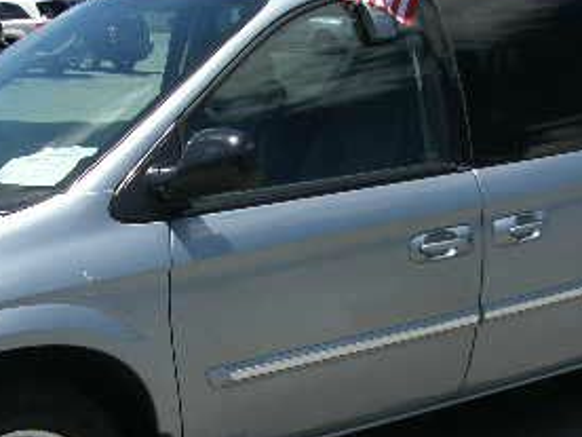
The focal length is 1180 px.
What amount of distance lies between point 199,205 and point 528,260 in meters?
1.32

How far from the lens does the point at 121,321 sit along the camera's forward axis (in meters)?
3.24

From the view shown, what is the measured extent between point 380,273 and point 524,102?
0.94 m

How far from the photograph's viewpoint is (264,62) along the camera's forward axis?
12.0 ft

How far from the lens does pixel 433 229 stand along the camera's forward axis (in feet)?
12.7

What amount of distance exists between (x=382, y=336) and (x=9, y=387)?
1259 mm

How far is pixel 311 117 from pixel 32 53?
1.22m

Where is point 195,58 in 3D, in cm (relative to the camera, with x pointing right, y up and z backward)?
(-30, 49, -365)

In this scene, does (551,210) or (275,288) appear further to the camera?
(551,210)

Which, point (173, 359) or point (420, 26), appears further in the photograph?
point (420, 26)

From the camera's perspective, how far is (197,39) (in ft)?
12.3

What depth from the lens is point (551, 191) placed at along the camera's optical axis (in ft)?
13.8

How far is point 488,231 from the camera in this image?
158 inches

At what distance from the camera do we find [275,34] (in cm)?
370

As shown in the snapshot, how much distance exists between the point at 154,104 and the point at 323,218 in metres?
0.62

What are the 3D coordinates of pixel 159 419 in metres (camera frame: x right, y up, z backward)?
(-0.38, -0.58, -3.39)

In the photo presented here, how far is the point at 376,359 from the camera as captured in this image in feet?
12.5

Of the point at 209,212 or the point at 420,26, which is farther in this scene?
the point at 420,26

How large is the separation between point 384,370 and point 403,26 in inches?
44.7

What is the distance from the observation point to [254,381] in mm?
3546

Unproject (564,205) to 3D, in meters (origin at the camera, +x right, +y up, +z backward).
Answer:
(0.96, 0.04, -4.23)
